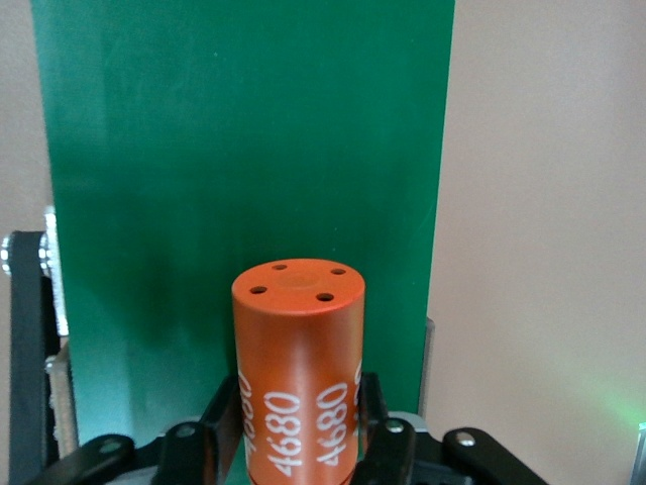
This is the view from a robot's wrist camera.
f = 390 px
What's the depth of the spot at pixel <593, 109> in this frame in cm? No need to be exact. Say it as you would aloud. Twenty-nine centimetres
What depth does the camera see the spot at pixel <42, 424> at in cm? No need to be exact. Say it as you would aloud. Fifteen centimetres
Which of the spot at pixel <274, 170> and the spot at pixel <111, 464> is the camera farther from? The spot at pixel <274, 170>
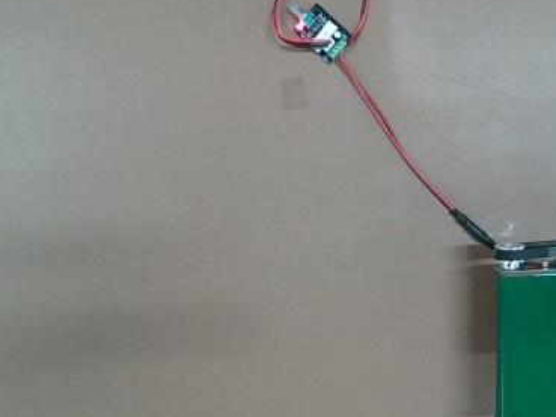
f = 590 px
What's the depth of the spot at pixel <547, 276> in this frame in cm? No need to be exact. Say it as you would aloud. Fifty-two centimetres
What depth does the camera see the spot at pixel <293, 70> at in cm? No need to be exact. Say it as you would aloud. Fifty-eight centimetres
